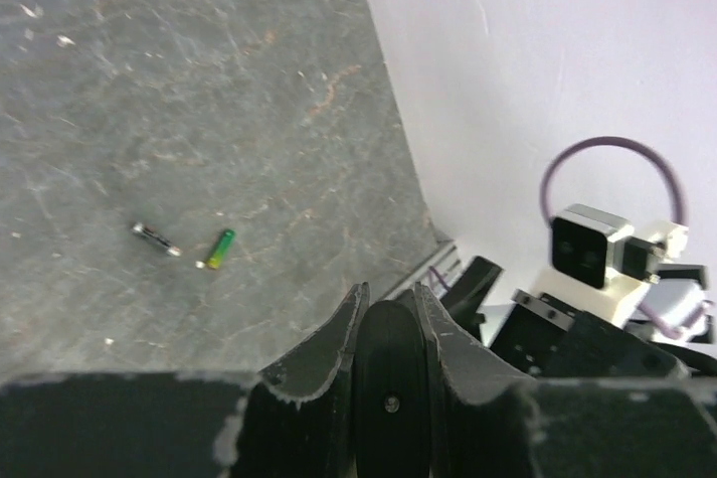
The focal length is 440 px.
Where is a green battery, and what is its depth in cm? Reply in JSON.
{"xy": [214, 261], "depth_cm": 40.7}
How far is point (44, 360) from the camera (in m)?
0.293
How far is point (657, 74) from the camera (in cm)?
62.1
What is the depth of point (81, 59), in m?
0.339
